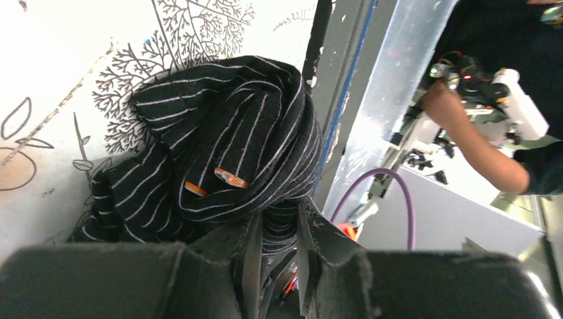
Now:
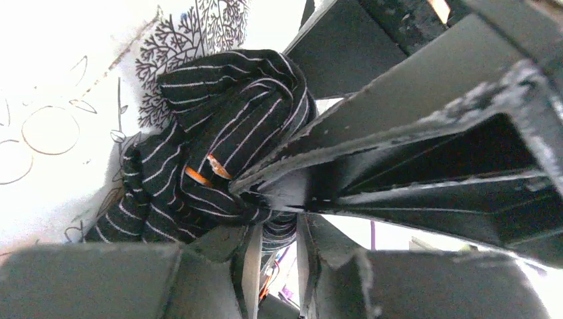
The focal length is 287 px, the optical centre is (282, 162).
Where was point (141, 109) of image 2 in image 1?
[108, 137]
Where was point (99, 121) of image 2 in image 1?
[58, 154]
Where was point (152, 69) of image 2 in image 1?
[114, 98]
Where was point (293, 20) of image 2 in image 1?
[302, 22]
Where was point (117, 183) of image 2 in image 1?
[88, 206]
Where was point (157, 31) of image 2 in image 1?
[114, 61]
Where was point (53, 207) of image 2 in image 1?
[18, 233]
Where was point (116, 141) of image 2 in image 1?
[82, 169]
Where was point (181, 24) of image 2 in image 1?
[145, 50]
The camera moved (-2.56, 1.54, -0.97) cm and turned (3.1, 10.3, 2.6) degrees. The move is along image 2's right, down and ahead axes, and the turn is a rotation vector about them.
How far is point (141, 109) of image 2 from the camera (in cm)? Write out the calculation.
In image 1: (108, 137)
Lens distortion: small
With the camera's turn undone = (108, 137) rotated by (-3.1, -10.3, -2.6) degrees = (28, 160)
Shift in x = 28 - 141 = -113 px
Pixels from centre = 28 - 282 = -254 px
Depth = (focal length · move right - pixels from centre · move ahead) / shift = (287 · (-2.56) - (-254) · (-0.97)) / (-113) = (-734.72 - 246.38) / (-113) = -981.1 / (-113) = 8.7 cm
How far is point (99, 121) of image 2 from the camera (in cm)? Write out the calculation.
In image 1: (58, 154)
Lens distortion: small
With the camera's turn undone = (58, 154) rotated by (-3.1, -10.3, -2.6) degrees = (-40, 183)
Shift in x = -40 - 99 = -139 px
Pixels from centre = -40 - 282 = -322 px
Depth = (focal length · move right - pixels from centre · move ahead) / shift = (287 · (-2.56) - (-322) · (-0.97)) / (-139) = (-734.72 - 312.34) / (-139) = -1047.06 / (-139) = 7.5 cm
